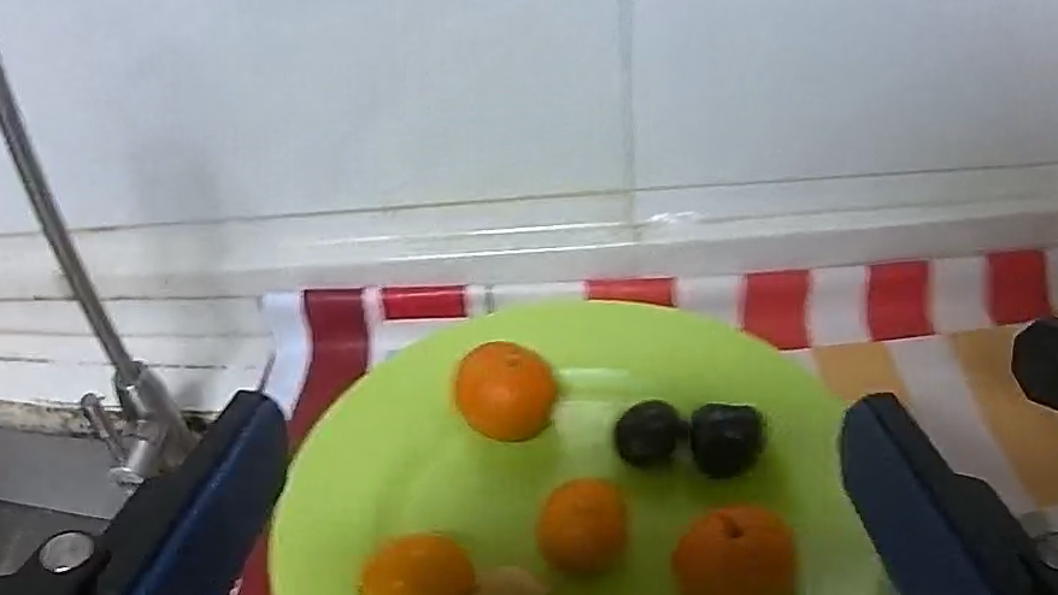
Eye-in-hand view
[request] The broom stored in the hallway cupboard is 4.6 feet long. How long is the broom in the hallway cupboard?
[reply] The broom is 4.6 feet long.
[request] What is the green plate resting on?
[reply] A colorful striped cloth or mat
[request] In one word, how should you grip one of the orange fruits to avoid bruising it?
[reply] Gently
[request] The orange at pixel <504, 388> — depth?
[reply] It's about 27.3 centimetres away.
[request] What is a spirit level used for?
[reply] A spirit level is used to check whether a surface is perfectly horizontal or vertical.
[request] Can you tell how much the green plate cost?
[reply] No, I can't tell the plate's price from this photo.
[request] For my lab report, what is the width of the orange at pixel <504, 388>?
[reply] It's about 4.1 centimetres across.
